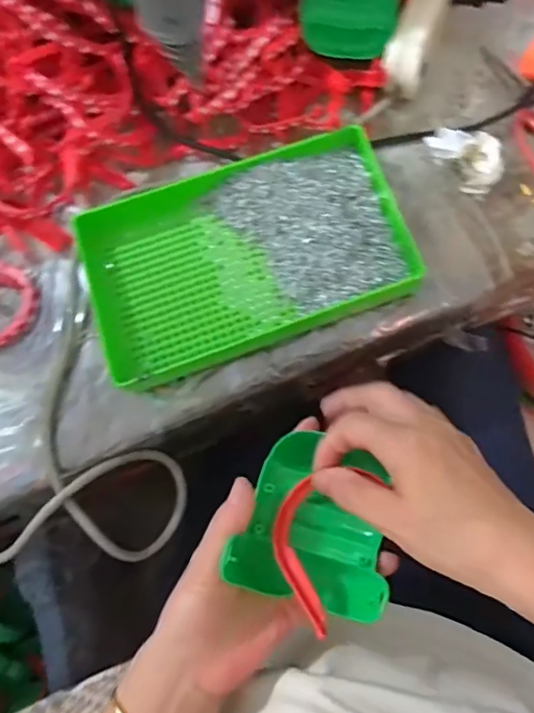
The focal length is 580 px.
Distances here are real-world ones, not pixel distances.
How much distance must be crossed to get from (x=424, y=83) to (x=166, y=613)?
1.584 ft

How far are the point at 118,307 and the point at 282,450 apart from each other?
0.196m

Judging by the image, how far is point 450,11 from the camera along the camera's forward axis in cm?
52.1

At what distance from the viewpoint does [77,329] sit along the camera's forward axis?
49.5 centimetres

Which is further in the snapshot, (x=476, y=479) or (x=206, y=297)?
(x=206, y=297)

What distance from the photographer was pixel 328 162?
1.571 ft

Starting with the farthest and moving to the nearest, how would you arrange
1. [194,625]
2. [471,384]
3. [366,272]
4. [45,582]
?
1. [45,582]
2. [471,384]
3. [366,272]
4. [194,625]

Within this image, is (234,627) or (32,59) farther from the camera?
(32,59)

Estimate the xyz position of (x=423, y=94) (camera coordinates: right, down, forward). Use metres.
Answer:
(0.147, -0.244, 0.514)

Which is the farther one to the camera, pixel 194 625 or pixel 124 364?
pixel 124 364

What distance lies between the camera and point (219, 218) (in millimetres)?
488

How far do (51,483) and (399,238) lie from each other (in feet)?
1.085

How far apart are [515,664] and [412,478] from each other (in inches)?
9.96

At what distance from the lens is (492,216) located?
475 mm

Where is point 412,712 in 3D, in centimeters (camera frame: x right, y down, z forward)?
(8.6, 20.2, 33.1)

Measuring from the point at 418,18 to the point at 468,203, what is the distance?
0.165 metres

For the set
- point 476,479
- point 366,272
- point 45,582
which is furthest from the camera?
point 45,582

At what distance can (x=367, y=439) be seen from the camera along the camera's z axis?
1.062 ft

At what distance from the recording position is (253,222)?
0.476m

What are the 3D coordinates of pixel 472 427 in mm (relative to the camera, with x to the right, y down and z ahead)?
(224, 75, 601)

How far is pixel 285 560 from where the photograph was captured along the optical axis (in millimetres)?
344

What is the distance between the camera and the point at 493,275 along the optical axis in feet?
1.508

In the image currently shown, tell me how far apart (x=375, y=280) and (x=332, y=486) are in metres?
0.175
